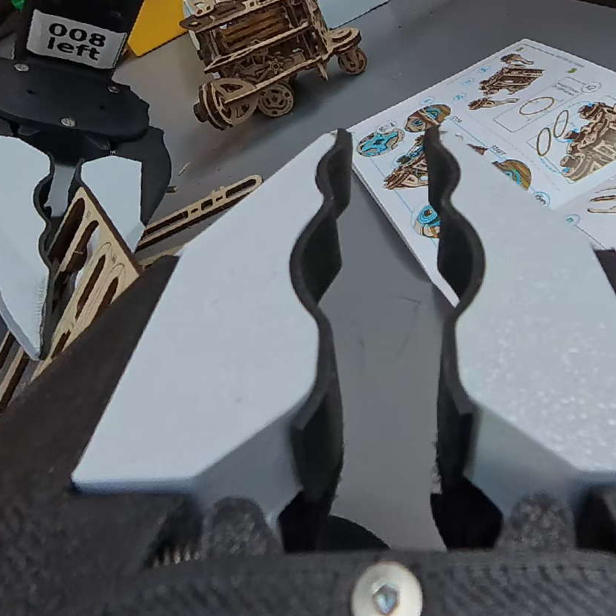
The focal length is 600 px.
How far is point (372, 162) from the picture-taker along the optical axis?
0.328 metres

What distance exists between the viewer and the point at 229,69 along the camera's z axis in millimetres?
402

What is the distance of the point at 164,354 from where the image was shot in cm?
8.4

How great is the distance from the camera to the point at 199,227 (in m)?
0.367

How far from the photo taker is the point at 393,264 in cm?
27.5

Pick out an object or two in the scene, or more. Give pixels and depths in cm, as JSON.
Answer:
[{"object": "sheet", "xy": [93, 259], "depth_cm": 21.2}, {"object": "partly built wooden model", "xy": [271, 50], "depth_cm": 39.5}]

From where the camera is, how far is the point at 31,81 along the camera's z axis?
28.4cm
